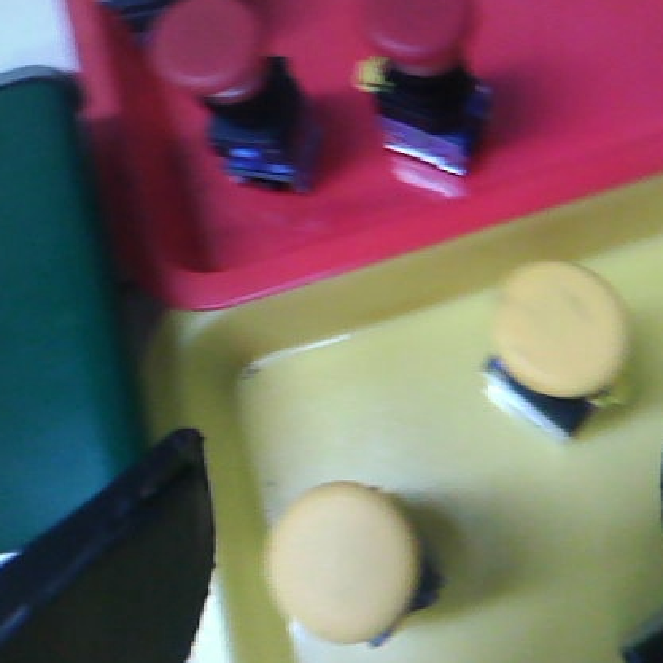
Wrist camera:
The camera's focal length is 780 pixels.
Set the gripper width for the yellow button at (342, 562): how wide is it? roughly 0.038 m
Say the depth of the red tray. About 0.329 m.
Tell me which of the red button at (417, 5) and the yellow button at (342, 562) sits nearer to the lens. The yellow button is closer.
